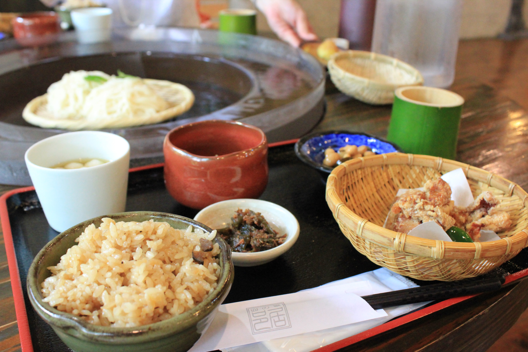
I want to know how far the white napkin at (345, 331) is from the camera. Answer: 36 cm
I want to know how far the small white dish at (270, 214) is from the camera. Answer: 46 cm
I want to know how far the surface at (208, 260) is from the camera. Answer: 36 cm
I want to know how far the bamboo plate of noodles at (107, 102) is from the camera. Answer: 67 cm
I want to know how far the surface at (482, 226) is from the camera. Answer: 43 cm
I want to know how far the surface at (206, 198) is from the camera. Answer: 47 cm
